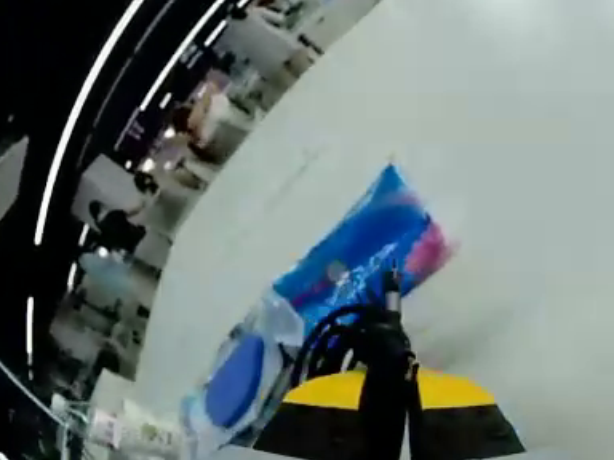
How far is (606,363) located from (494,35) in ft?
1.057

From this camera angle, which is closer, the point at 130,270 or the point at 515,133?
the point at 515,133

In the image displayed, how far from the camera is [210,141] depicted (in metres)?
2.317

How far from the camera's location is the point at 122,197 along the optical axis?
4792mm

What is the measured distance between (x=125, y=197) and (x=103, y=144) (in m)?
1.173

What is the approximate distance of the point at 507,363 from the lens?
0.126 meters

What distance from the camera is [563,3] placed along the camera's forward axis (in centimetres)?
19.9

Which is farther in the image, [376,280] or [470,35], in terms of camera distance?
[470,35]

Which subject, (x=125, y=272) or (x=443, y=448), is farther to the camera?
(x=125, y=272)

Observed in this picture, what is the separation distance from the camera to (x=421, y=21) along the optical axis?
1.483ft

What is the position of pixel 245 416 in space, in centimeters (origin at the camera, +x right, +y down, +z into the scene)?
(-6.1, 16.1, 26.3)

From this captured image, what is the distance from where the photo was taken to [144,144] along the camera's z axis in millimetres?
3265

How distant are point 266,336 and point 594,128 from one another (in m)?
0.299

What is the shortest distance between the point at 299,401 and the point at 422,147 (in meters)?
0.239

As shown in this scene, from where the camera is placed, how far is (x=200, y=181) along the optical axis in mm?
3072

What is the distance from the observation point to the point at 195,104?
7.162 ft

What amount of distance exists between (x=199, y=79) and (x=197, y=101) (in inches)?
37.31

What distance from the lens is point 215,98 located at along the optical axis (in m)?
2.266

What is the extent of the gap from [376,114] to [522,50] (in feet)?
0.620

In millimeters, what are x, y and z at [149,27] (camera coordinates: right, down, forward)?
(-2633, -2975, 4161)

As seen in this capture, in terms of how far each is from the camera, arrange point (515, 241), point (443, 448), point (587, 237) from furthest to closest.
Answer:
point (515, 241) > point (587, 237) > point (443, 448)

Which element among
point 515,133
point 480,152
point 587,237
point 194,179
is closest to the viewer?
point 587,237

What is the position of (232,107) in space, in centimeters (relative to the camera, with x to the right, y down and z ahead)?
(-60.1, -91.3, 244.2)
